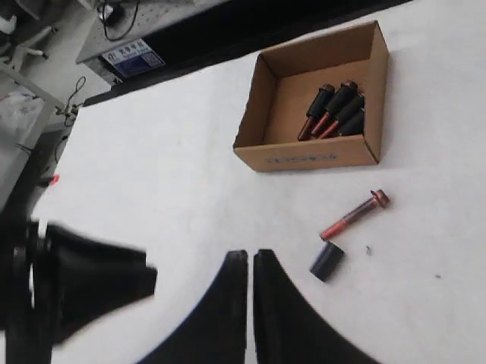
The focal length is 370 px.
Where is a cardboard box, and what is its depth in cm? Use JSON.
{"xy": [291, 71], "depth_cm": 46.6}
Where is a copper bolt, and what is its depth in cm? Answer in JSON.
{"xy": [380, 199], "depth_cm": 33.0}
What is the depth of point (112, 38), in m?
0.717
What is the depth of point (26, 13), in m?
3.265
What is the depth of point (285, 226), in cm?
37.6
